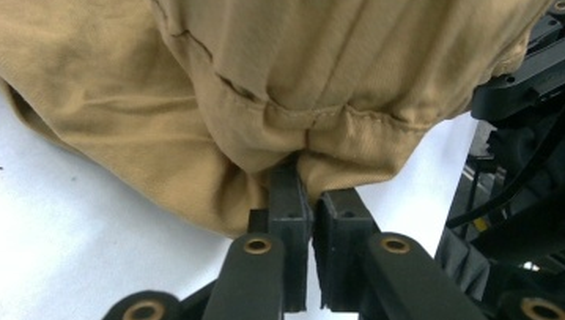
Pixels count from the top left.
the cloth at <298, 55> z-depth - 3 inches
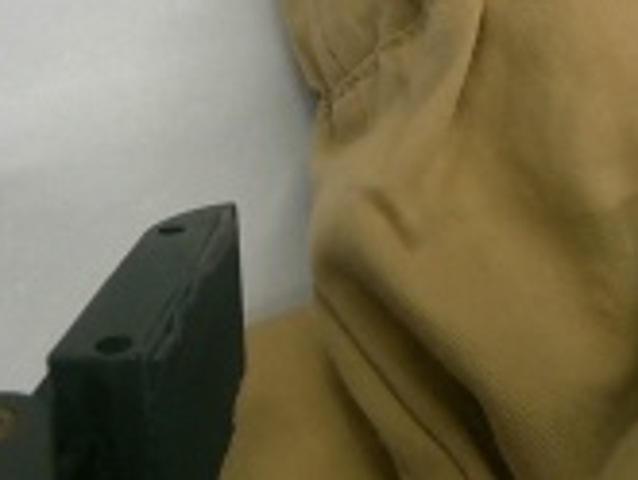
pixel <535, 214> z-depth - 4 inches
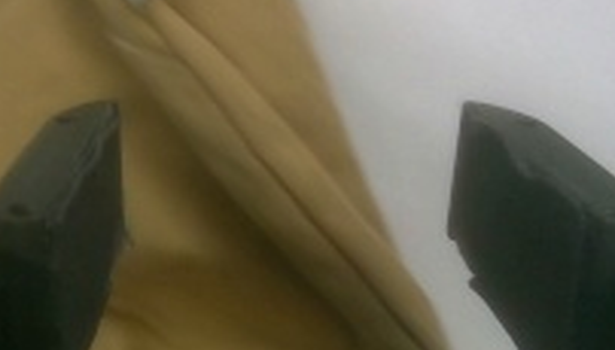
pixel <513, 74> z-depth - 9 inches
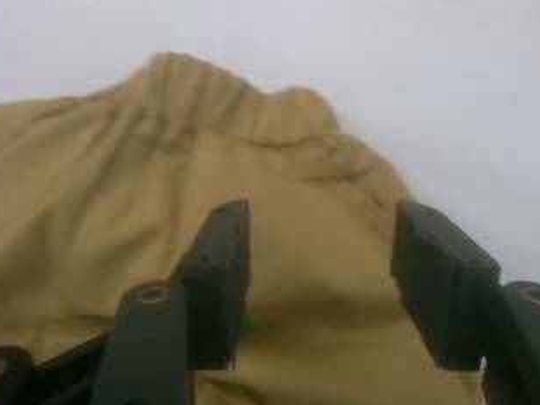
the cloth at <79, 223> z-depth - 7 inches
